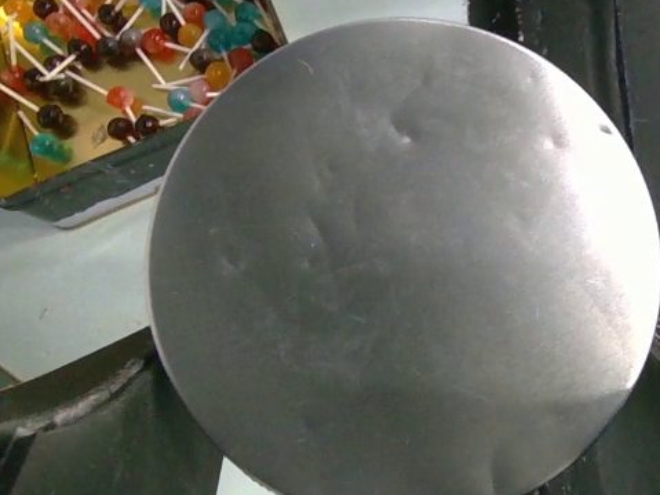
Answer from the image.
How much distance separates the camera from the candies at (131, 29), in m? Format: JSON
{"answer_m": 0.38}
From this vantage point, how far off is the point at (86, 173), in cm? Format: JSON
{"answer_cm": 32}
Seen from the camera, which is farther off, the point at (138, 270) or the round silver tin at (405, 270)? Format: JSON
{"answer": "point at (138, 270)"}
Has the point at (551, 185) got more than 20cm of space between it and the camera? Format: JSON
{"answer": false}
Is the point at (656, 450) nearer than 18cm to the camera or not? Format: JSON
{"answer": true}
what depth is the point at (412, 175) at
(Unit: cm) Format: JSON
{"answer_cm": 10}
